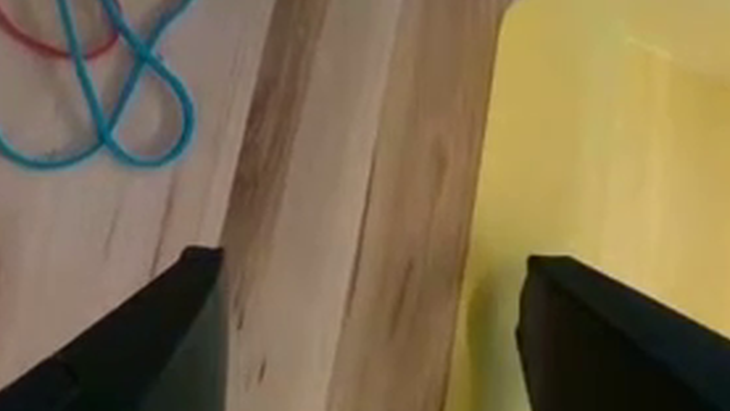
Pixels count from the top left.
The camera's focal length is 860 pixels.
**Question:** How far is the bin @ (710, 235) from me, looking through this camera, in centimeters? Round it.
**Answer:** Roughly 34 cm

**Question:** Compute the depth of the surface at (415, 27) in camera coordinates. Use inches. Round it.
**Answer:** Roughly 11 in

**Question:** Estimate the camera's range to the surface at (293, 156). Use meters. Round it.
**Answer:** Roughly 0.26 m

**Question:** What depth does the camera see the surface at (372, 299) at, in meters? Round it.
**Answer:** Roughly 0.27 m

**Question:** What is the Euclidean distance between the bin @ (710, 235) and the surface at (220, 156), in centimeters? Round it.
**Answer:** Roughly 20 cm

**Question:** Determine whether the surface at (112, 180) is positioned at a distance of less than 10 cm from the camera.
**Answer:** No

